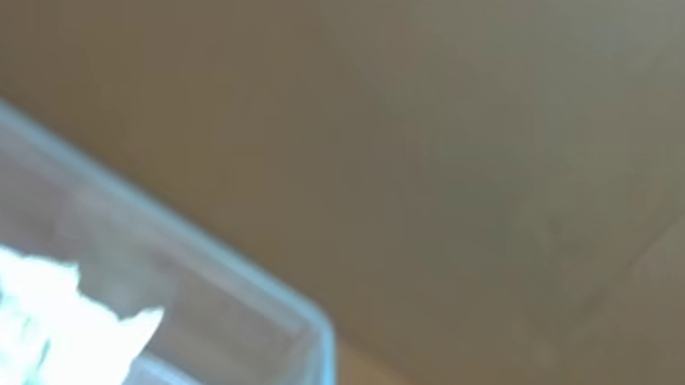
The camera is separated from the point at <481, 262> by 62.8 centimeters.
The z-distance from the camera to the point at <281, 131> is 60.1 centimeters.
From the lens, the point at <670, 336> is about 64.5 centimeters away.
